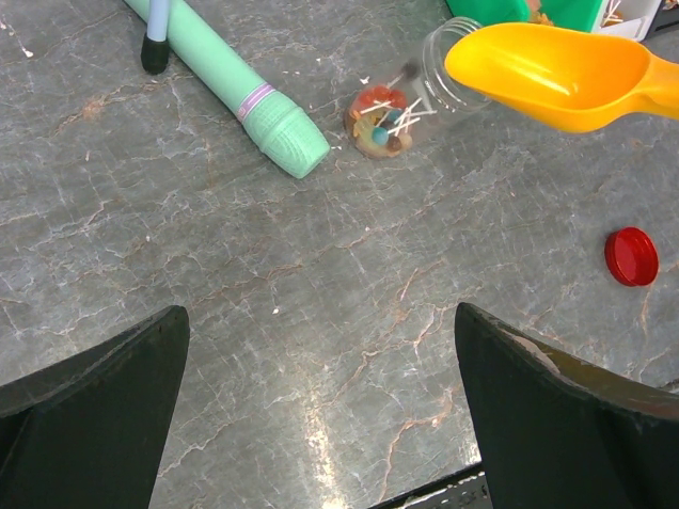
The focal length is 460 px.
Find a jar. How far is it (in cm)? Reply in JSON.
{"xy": [413, 101], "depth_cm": 34.7}
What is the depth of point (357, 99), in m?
0.39
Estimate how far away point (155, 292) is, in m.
0.32
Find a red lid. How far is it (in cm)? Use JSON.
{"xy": [630, 255], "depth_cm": 48.9}
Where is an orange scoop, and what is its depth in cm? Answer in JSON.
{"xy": [573, 77], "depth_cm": 28.0}
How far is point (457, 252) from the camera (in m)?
0.42
